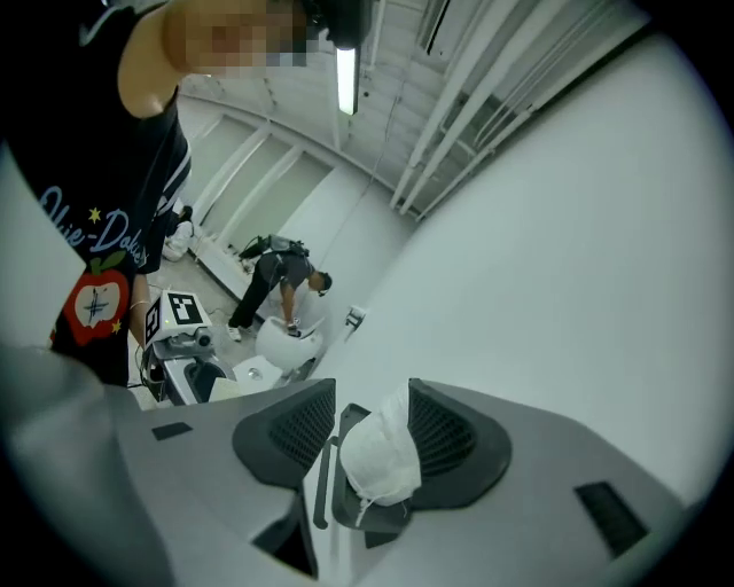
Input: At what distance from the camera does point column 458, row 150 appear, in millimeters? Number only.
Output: 1355
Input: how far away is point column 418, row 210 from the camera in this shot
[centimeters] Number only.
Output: 231.1
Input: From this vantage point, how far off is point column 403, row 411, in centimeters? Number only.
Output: 13.0
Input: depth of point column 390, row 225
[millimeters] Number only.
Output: 2362
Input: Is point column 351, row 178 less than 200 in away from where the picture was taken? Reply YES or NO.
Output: YES
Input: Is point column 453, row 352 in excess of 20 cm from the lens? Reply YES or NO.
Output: YES
